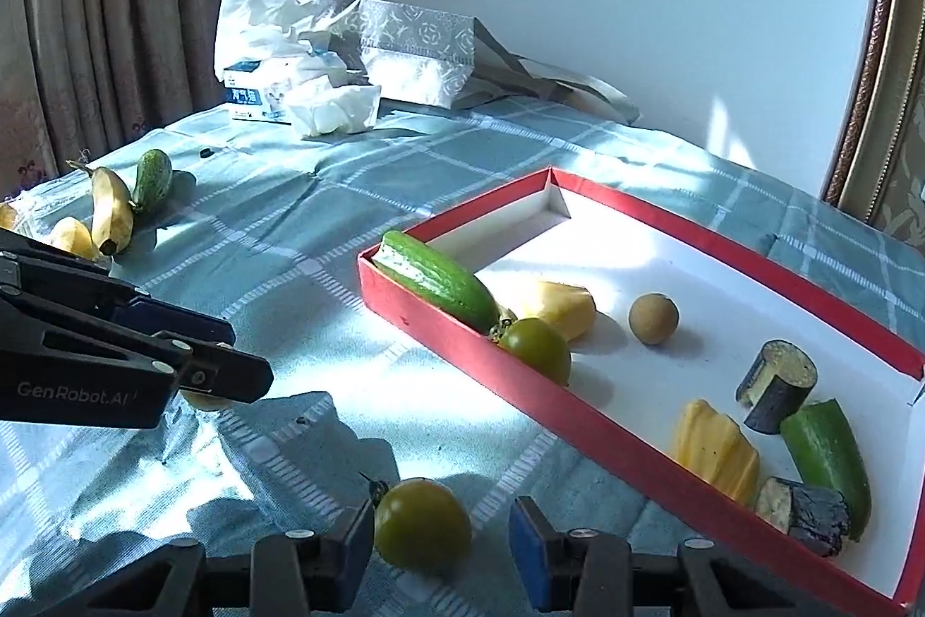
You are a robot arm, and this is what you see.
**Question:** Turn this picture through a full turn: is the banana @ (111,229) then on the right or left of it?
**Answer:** left

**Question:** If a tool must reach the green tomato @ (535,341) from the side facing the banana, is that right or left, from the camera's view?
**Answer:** left

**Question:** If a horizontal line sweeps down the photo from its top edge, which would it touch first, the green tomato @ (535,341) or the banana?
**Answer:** the banana

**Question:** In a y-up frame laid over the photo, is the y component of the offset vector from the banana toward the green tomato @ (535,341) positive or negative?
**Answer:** negative

